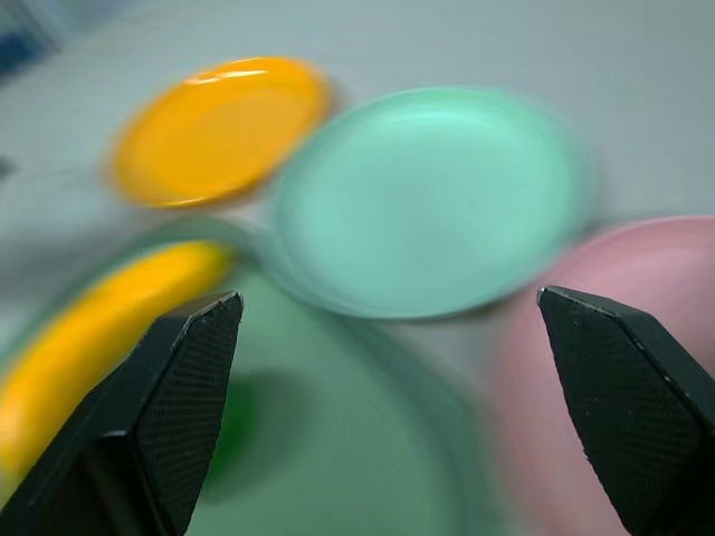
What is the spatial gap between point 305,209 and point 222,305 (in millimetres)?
202

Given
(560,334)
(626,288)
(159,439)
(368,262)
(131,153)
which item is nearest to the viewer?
(159,439)

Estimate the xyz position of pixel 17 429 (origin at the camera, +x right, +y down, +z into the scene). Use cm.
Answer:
(-16.9, 8.2, 22.0)

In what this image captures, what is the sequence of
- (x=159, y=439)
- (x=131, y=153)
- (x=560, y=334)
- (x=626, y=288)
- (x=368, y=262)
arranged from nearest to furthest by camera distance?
(x=159, y=439) → (x=560, y=334) → (x=626, y=288) → (x=368, y=262) → (x=131, y=153)

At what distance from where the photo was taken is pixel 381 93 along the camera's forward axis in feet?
1.119

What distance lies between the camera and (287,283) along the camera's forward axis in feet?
0.853

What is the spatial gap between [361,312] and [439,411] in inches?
2.61

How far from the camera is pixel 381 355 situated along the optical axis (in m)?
0.219

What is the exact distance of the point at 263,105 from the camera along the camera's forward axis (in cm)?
38.4

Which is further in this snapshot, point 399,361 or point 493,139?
point 493,139

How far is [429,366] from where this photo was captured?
0.684ft

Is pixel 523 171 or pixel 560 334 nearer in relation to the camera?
pixel 560 334

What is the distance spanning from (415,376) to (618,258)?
0.357 feet

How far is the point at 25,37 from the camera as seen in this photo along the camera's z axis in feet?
2.710

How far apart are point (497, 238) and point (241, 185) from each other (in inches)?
7.06

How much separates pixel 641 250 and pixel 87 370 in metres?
0.287

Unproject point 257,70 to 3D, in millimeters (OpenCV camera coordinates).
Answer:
(-89, -185, 412)

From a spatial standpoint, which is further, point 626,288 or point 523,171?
point 523,171

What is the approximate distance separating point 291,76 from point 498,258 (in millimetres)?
262

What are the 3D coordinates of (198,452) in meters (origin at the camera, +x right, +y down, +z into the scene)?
(-0.026, 0.032, 0.075)

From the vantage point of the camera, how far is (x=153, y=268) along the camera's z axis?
26.0cm

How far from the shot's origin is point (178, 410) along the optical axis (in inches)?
2.67

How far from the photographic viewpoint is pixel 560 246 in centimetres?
21.6
